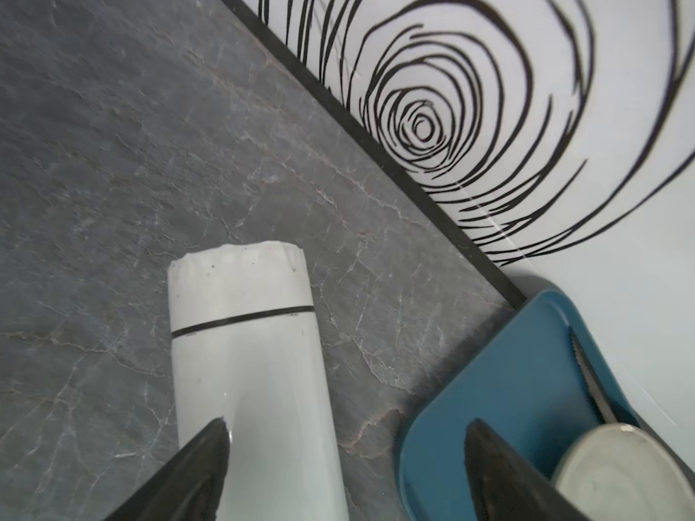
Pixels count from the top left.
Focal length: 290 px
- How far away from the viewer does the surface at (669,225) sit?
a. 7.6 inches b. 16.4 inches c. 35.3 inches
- a.
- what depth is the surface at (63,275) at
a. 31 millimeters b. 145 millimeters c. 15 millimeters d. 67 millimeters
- b.
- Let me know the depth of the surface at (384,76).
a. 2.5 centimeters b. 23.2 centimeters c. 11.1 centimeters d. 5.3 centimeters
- b.
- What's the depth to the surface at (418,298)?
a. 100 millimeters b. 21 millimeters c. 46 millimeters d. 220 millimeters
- d.
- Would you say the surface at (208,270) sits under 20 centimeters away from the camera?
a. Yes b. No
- a.
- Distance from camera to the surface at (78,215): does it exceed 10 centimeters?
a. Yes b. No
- a.
